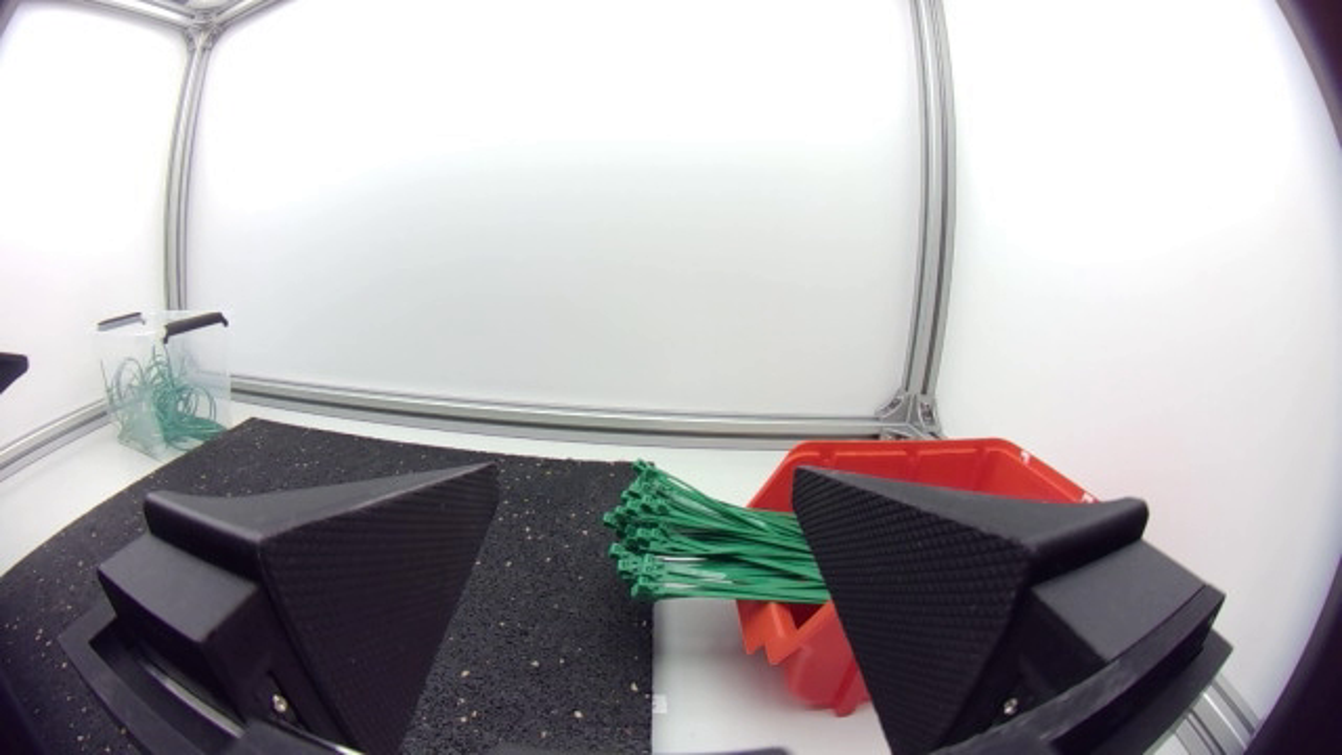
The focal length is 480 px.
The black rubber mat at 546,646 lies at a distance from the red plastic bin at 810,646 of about 15.9 cm.
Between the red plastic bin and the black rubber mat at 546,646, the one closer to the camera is the red plastic bin.
